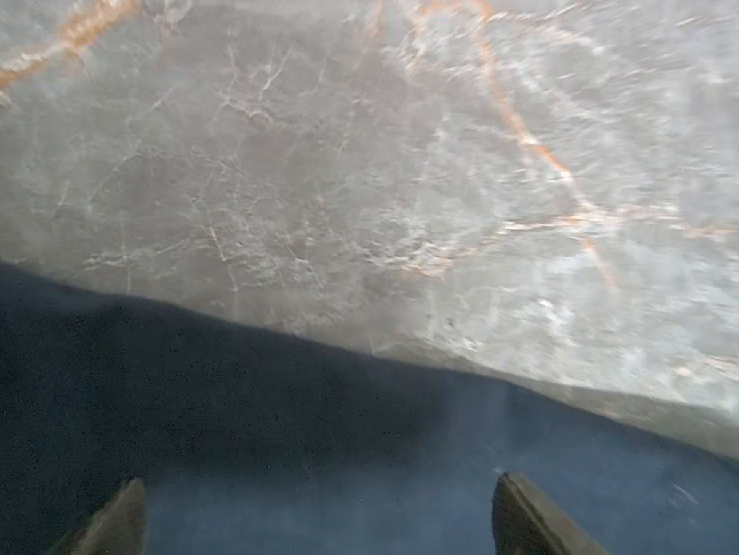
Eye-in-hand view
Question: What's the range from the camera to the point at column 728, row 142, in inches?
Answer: The range from the camera to the point at column 728, row 142 is 6.9 inches.

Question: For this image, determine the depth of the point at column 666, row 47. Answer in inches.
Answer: Relative to the camera, the point at column 666, row 47 sits at a depth of 6.6 inches.

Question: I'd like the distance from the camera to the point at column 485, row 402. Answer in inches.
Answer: The estimated depth of the point at column 485, row 402 from the camera is 5.2 inches.

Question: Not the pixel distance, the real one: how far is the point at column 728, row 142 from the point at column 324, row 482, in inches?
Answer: Measured point to point, the point at column 728, row 142 and the point at column 324, row 482 are 7.5 inches apart.

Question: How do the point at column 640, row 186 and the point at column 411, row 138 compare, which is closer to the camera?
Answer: The nearer to the camera, of the point at column 640, row 186 and the point at column 411, row 138, is the point at column 411, row 138.

